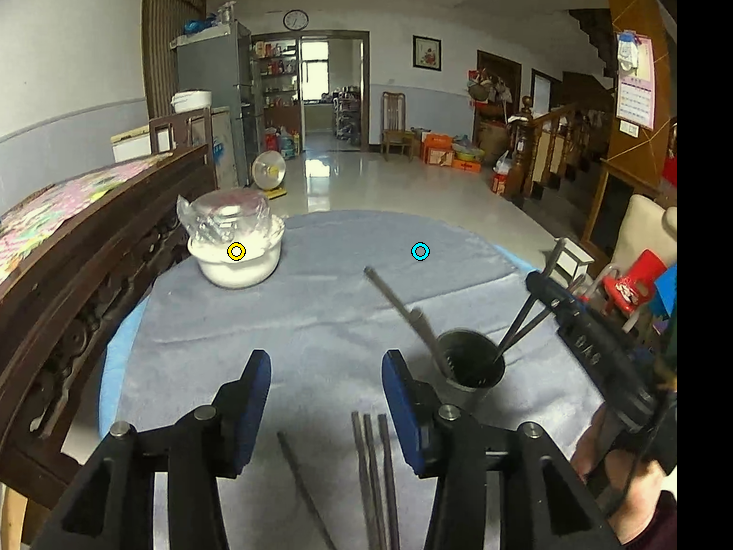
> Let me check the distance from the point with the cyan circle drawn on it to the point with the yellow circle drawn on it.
I get 15.2 inches.
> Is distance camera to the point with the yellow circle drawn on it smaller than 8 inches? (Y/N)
N
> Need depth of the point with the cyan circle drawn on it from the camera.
Close to 24.6 inches.
